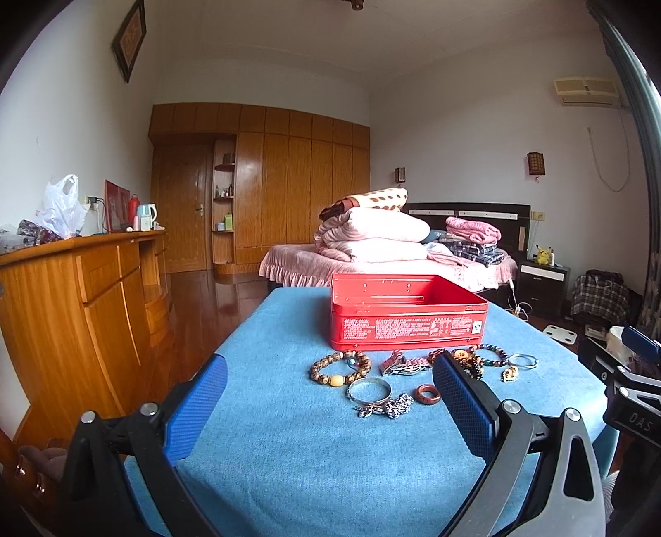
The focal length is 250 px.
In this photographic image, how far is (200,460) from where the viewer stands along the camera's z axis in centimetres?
14.6

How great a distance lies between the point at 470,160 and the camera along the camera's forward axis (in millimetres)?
2490

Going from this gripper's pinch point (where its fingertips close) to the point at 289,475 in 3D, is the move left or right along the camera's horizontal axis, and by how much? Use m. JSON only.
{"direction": "left", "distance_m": 0.031}

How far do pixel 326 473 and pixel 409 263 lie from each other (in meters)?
1.457

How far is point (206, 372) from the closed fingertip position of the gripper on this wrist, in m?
0.065

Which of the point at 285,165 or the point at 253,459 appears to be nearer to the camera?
the point at 253,459

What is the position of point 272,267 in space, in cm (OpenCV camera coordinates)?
(-54.6, -13.1, 235.0)

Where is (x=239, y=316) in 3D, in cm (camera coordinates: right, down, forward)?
(-74.4, 28.0, 197.4)

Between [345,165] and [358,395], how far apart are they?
4202 millimetres

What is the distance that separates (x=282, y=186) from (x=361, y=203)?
2.462 meters

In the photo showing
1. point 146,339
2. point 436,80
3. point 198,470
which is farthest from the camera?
point 436,80

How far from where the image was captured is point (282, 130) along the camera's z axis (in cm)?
329.1

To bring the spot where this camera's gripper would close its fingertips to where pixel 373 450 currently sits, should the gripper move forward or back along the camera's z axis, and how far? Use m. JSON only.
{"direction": "forward", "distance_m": 0.043}

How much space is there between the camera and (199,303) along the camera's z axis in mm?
2207

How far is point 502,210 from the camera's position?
87.70 inches

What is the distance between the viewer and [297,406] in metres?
0.231

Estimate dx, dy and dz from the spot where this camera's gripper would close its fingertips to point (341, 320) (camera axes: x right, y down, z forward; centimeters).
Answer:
(1.5, 1.7, 21.0)

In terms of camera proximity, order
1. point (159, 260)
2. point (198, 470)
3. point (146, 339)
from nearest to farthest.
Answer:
point (198, 470), point (146, 339), point (159, 260)

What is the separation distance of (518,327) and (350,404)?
390mm

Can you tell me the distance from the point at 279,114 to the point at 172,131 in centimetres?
161.7

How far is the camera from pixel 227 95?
9.013 ft

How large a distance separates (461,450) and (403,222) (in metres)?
1.492

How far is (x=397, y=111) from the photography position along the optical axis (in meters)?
3.342

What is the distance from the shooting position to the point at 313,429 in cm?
20.0

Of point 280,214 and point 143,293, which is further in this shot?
point 280,214

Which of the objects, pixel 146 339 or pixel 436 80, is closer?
pixel 146 339

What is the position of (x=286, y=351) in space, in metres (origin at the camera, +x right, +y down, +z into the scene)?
(-0.063, 0.098, 0.343)
